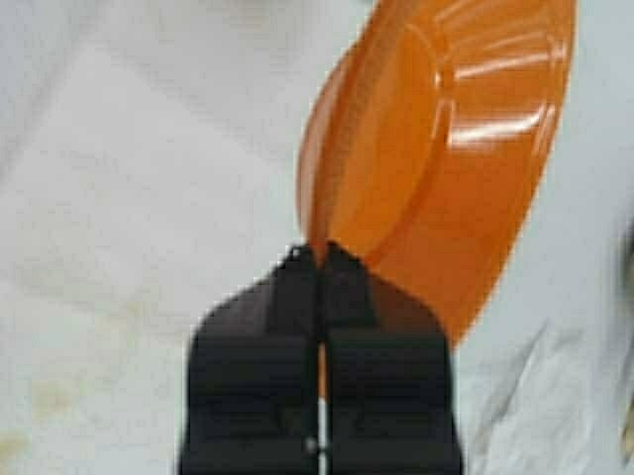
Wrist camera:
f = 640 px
Operator: Estimate the camera's range to pixel (149,370).
Robot: Seen from the camera, pixel (149,370) lies at a depth of 14.8 in.
Operator: What's nearer the camera in this picture, pixel (33,103) or pixel (216,136)?
Robot: Of the two, pixel (33,103) and pixel (216,136), the one nearest the camera is pixel (33,103).
Operator: What's the camera's distance to pixel (542,292)?
Robot: The distance between the camera and pixel (542,292) comes out to 24.8 in.
Operator: What distance separates pixel (156,264) from the camera?
Robot: Pixel (156,264) sits 14.6 in from the camera.
Operator: How far would I have to move to get from pixel (17,106) to pixel (156,264) in a straight line?
Robot: The 3D distance between pixel (17,106) and pixel (156,264) comes to 4.4 in.
